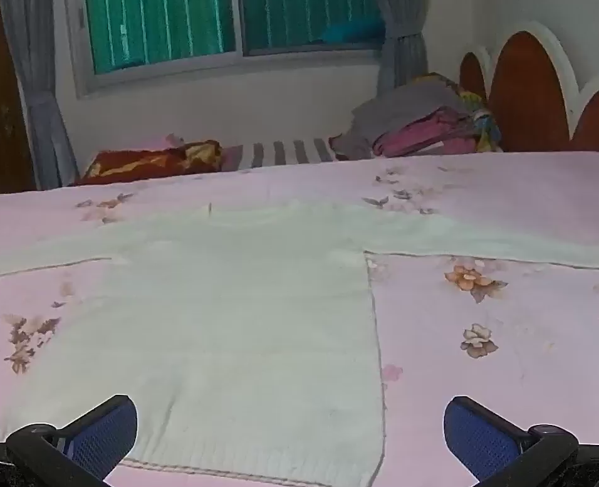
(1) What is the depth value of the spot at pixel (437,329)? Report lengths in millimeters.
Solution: Approx. 467 mm.
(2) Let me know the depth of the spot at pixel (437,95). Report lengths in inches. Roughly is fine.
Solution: Approx. 72 in.
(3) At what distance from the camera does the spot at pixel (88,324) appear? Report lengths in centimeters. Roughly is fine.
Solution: Approx. 51 cm.
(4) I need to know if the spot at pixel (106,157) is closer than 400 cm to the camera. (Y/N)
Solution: Y.
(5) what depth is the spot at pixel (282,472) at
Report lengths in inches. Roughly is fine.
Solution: Approx. 13 in.
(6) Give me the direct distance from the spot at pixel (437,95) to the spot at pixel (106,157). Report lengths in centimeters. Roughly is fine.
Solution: Approx. 144 cm.
